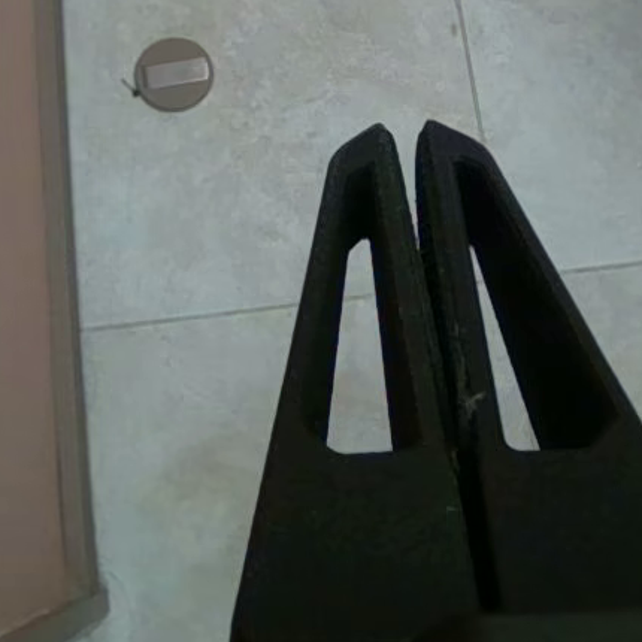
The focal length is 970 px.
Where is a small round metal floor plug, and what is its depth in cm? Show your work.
Position in the image: (170, 85)
Edges: (146, 101), (200, 47)
Size in pixels = √((200 − 146)² + (101 − 47)²) = 76 px
Real size ≈ 5.8 cm
Depth = focal length × real size / size in pixels = 970 × 5.8 / 76 = 74.0 cm
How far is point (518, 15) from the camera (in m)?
0.742
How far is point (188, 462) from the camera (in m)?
0.659
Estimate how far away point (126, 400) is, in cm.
67.0
